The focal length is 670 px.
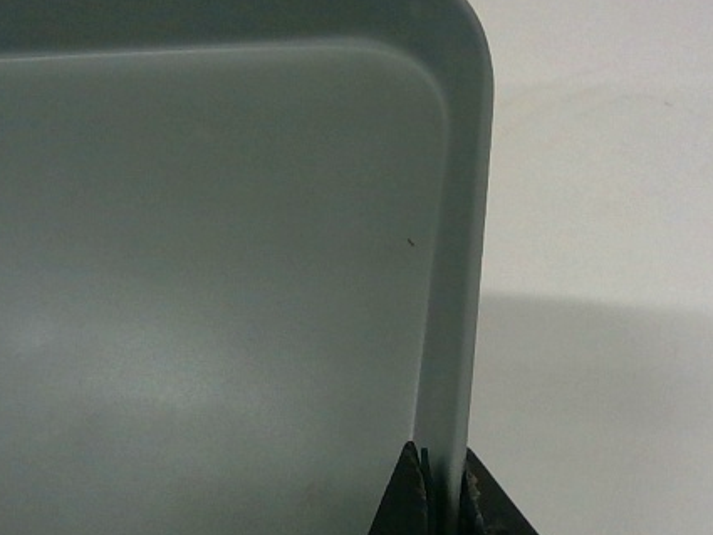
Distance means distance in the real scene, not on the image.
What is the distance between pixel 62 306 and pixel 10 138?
0.050 metres

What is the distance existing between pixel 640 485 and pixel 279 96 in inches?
6.07

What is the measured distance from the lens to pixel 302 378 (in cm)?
11.5

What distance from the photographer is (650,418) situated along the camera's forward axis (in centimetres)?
21.2

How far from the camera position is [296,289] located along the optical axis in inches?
4.84

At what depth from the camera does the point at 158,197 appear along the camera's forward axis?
5.47 inches

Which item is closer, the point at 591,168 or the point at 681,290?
the point at 681,290

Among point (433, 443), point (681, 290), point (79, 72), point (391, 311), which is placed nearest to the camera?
point (433, 443)

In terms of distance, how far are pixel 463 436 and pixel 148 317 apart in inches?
2.55

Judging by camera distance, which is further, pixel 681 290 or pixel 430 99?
pixel 681 290

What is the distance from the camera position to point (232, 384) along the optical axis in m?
0.116

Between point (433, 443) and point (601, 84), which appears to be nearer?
point (433, 443)

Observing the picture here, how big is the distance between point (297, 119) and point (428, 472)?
0.268ft

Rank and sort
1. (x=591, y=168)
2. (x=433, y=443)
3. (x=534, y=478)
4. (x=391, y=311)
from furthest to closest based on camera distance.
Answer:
(x=591, y=168) → (x=534, y=478) → (x=391, y=311) → (x=433, y=443)

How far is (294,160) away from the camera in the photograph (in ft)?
0.452

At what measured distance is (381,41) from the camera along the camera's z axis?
0.476 feet

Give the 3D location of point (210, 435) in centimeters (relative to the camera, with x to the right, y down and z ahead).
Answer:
(-2.5, 2.9, 11.3)

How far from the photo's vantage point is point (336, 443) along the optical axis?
0.354 feet

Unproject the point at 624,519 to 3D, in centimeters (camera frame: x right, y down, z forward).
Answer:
(7.9, 7.5, 19.2)

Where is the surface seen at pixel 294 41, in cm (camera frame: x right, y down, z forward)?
(-1.4, -4.9, 15.1)

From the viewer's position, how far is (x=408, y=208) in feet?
0.419

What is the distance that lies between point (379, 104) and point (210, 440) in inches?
2.95

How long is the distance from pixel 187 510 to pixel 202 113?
0.275 feet
